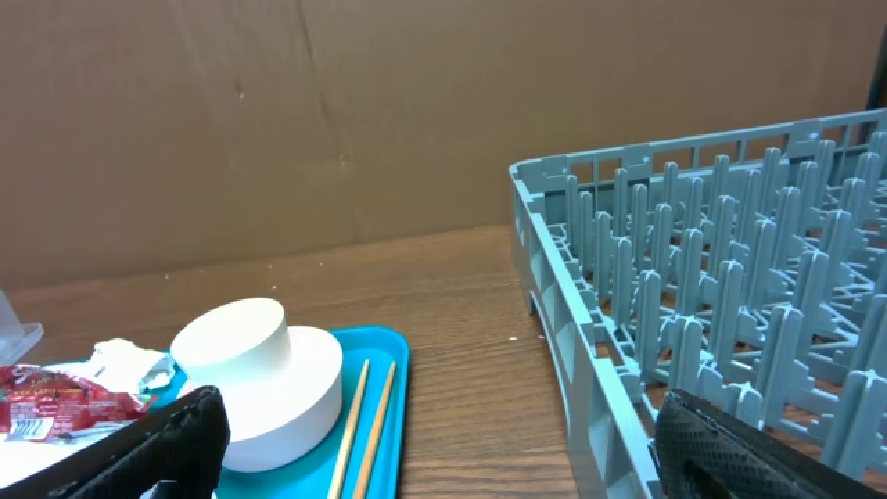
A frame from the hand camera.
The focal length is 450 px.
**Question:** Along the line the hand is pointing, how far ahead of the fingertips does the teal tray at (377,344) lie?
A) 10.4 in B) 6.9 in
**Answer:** A) 10.4 in

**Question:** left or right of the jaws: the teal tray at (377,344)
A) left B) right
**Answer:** A) left

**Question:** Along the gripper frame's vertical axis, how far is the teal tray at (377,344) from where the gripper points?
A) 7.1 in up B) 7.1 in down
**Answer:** B) 7.1 in down

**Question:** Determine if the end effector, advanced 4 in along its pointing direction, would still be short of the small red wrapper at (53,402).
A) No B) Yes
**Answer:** B) Yes

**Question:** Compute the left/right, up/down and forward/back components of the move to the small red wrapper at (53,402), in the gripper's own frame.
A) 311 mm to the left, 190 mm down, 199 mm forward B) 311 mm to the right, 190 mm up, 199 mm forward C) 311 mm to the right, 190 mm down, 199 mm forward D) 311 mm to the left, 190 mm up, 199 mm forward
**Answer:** A) 311 mm to the left, 190 mm down, 199 mm forward

